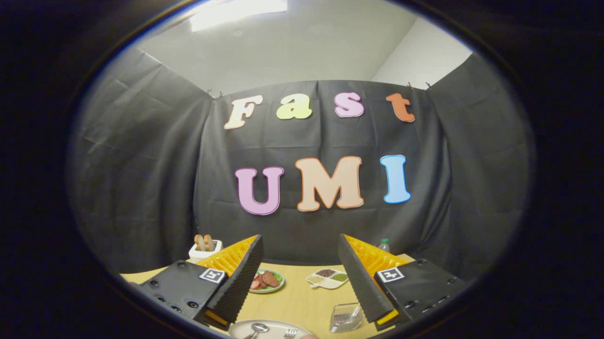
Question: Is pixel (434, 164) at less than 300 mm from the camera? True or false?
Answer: false

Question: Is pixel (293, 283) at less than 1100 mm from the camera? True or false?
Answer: true

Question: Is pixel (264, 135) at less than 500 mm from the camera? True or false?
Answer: false

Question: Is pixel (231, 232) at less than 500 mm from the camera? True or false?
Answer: false

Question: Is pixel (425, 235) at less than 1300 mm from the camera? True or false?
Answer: true

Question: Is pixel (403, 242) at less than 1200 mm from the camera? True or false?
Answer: true

